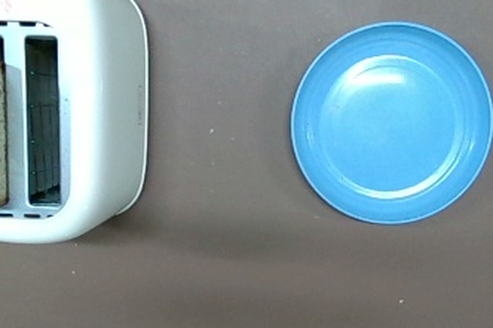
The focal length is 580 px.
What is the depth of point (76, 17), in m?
0.426
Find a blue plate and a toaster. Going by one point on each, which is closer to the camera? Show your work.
Blue plate: pixel (392, 112), depth ≈ 57.6 cm
Toaster: pixel (66, 33), depth ≈ 42.7 cm
Compare the depths: 42.7 < 57.6
Closer: toaster
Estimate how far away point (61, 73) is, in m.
0.429
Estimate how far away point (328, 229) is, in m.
0.604
